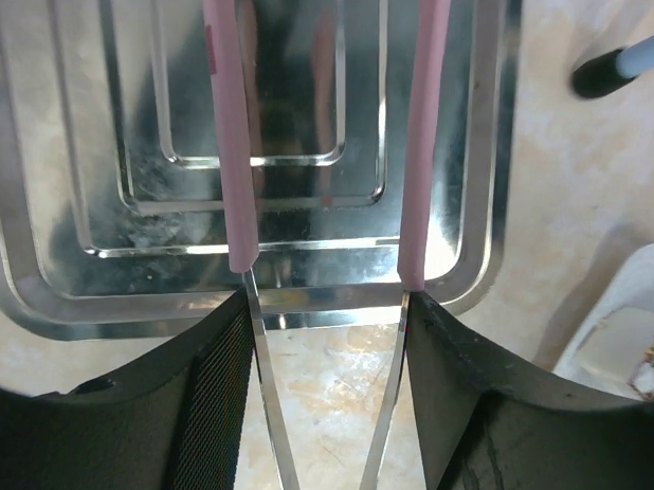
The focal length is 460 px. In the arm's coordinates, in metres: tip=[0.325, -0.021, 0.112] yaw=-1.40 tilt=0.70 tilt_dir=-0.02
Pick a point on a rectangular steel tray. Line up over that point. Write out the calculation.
Rectangular steel tray: at (77, 59)
Where the gripper would land: (302, 244)
Error right in the picture ~ -0.102 m
Error up in the picture ~ 0.090 m
Picture right, in the arm's axes = (cos(yaw), sin(yaw)) = (cos(-1.40), sin(-1.40)) = (0.170, -0.985)
Picture up, in the arm's axes = (-sin(yaw), cos(yaw)) = (0.985, 0.170)
Move = error right * picture right + error up * picture up = -0.102 * (0.170, -0.985) + 0.090 * (0.985, 0.170) = (0.071, 0.116) m
New position = tip + move = (0.325, -0.021) + (0.071, 0.116) = (0.396, 0.095) m
Distance to move = sqrt(0.071**2 + 0.116**2) = 0.136 m
Lined up already (within 0.02 m)? 0.136 >= 0.02, so no
